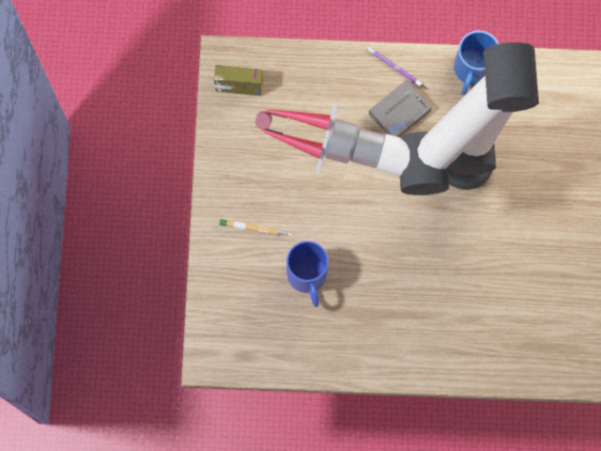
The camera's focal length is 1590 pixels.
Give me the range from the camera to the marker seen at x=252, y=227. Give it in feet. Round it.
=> 9 ft
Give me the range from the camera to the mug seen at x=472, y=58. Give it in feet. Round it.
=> 10 ft
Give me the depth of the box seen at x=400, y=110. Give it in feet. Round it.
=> 9 ft
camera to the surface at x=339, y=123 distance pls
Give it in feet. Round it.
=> 8 ft
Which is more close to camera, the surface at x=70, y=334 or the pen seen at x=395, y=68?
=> The pen seen at x=395, y=68
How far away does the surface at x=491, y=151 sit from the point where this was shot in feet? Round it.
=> 9 ft
